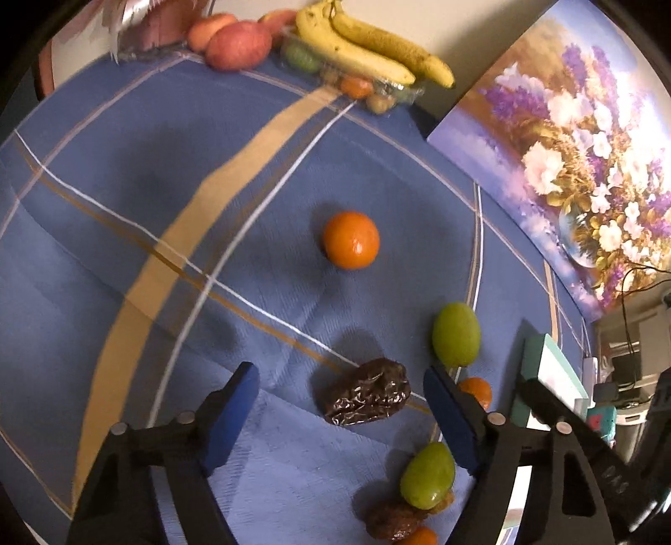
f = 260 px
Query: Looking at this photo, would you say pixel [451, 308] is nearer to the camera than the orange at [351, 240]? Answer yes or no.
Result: no
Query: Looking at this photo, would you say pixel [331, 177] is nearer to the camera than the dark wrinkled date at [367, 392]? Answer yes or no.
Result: no
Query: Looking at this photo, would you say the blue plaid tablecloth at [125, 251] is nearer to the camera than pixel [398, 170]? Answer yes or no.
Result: yes
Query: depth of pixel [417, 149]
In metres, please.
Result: Roughly 0.259 metres from the viewpoint.
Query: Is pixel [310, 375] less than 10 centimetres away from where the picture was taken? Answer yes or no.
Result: no
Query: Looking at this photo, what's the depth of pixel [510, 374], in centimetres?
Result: Roughly 22.5 centimetres.
